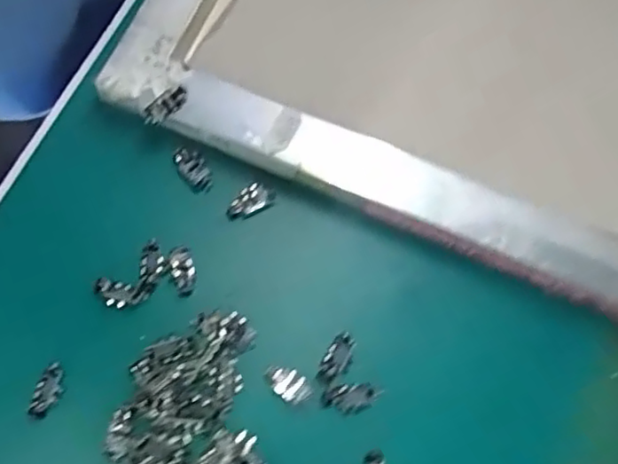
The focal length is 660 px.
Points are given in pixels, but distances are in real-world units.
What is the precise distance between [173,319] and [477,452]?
0.625 feet

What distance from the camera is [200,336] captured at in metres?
0.316

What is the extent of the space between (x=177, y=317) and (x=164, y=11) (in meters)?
0.183

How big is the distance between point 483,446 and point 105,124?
29.0 cm

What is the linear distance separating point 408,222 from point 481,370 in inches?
3.98

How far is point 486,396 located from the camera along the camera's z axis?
0.370 meters

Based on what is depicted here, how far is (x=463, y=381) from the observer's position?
37.7 cm

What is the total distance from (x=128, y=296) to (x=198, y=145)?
88 mm

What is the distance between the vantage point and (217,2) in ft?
1.235

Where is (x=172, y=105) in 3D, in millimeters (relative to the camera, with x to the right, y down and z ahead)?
(-70, -65, 330)

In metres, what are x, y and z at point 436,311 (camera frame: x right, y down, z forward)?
(0.071, 0.046, 0.388)

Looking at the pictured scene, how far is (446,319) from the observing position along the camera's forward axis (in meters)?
0.386

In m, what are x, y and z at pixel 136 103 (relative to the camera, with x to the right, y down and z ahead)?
(-0.090, -0.067, 0.333)

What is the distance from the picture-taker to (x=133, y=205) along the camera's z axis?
1.359 ft

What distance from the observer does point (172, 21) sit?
354 millimetres

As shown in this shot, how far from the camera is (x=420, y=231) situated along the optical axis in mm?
338

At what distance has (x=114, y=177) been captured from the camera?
0.414 metres
